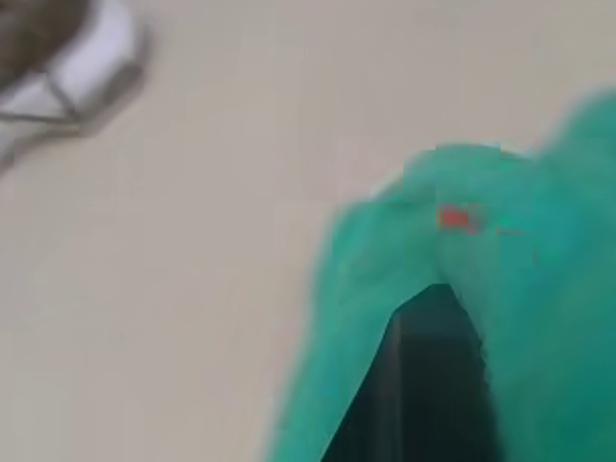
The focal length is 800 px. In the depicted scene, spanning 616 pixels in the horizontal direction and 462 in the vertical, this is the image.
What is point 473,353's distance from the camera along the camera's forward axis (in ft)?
0.24

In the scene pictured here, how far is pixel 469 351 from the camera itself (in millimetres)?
72

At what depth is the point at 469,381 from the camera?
0.07 m

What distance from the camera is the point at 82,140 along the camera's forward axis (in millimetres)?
564

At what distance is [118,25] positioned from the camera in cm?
56.6

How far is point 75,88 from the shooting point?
1.831ft
